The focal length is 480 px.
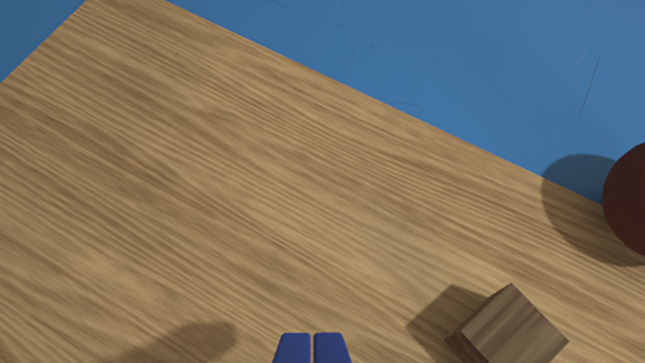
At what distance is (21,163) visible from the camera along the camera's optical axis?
24.8 centimetres

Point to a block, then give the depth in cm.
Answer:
(506, 332), 18.6 cm

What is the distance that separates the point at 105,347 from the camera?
0.211 m

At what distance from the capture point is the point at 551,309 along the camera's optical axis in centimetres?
21.8

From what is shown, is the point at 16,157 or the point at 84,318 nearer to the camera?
the point at 84,318

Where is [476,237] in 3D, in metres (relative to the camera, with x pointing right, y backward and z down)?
(0.074, -0.232, 0.027)

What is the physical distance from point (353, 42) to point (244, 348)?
179mm

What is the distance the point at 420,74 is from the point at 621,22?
13.1 centimetres

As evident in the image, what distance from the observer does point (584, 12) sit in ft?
0.967

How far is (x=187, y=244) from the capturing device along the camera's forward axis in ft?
0.755

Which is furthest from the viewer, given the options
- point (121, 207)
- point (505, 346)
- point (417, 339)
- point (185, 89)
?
point (185, 89)

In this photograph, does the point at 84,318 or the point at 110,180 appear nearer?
the point at 84,318

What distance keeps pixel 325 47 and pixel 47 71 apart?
6.23 inches

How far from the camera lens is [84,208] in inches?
9.36

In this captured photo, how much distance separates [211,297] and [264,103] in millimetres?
107

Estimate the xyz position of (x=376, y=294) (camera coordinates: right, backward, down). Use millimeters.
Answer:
(25, -221, 52)

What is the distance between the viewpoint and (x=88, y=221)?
235mm

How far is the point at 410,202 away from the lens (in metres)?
0.240
